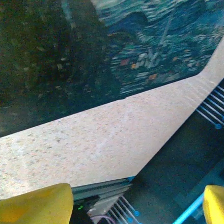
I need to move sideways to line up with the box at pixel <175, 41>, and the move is 2.7 centimetres to the right.
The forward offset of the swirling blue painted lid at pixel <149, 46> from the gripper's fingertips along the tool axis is 6.6 centimetres.
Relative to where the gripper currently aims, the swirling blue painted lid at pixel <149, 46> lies 0.7 centimetres to the right and 5.9 centimetres up.
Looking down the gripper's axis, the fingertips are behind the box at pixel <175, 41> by 8.5 centimetres.
